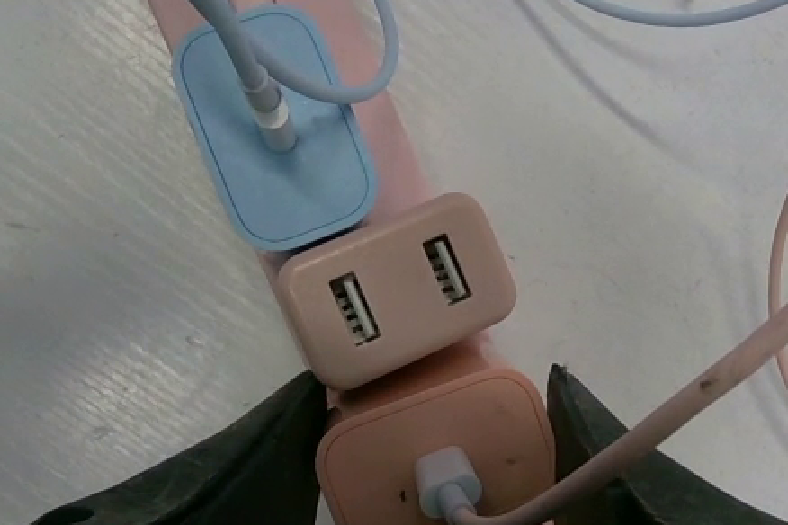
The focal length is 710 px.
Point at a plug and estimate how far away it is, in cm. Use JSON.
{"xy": [396, 290], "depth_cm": 12.6}
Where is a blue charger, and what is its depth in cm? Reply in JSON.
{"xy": [295, 198], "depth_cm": 12.5}
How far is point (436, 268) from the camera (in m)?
0.13
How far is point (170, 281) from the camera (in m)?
0.19
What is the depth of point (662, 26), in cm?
21.3
